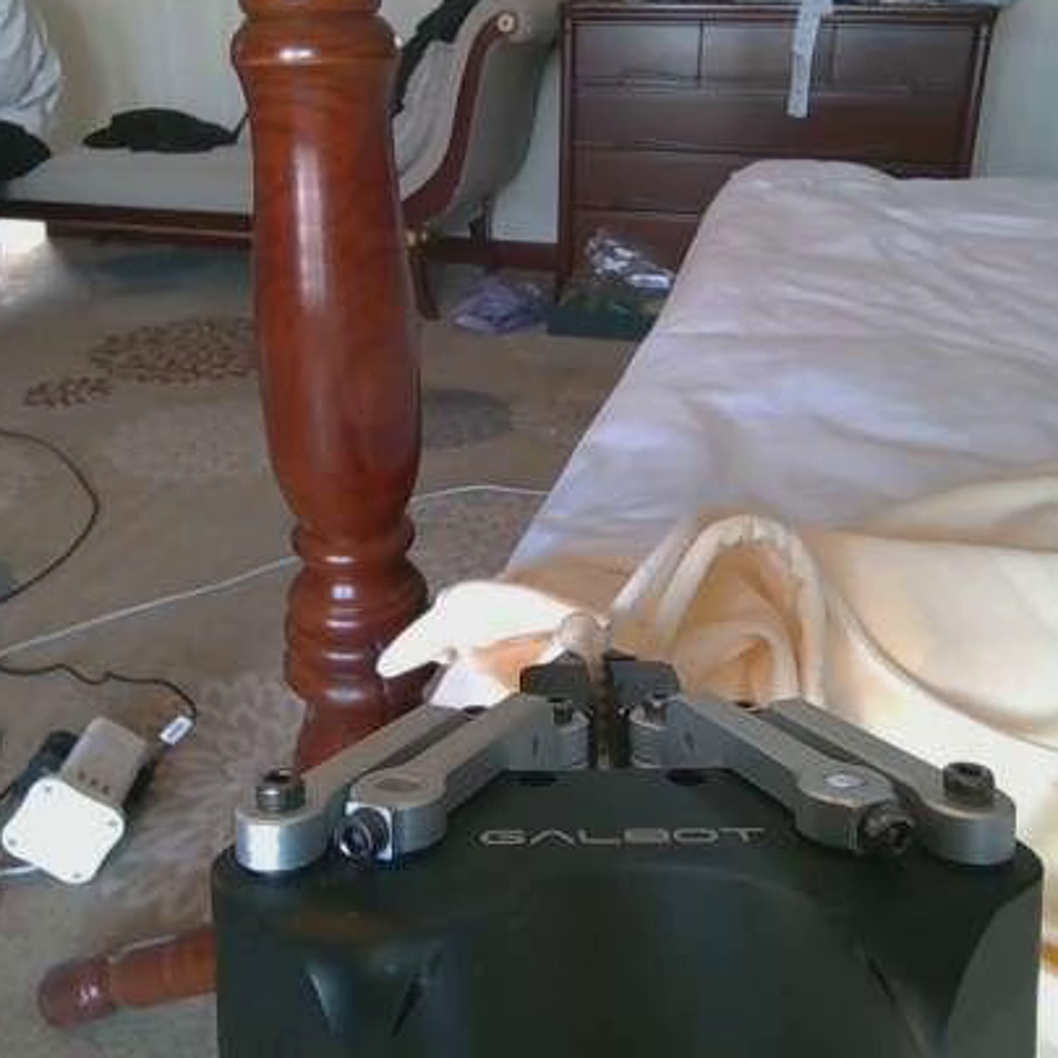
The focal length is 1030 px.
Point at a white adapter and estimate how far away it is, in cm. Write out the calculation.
Position in the image: (64, 829)
Edges: (39, 869), (127, 730)
Size in pixels = sqrt((127 - 39)^2 + (869 - 730)^2) = 165 px
Real size: about 17.1 cm
Depth = focal length * real size / size in pixels = 1030 * 17.1 / 165 = 106.7 cm
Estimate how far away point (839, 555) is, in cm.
27.9
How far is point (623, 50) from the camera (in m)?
2.917
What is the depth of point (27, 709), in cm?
132.6
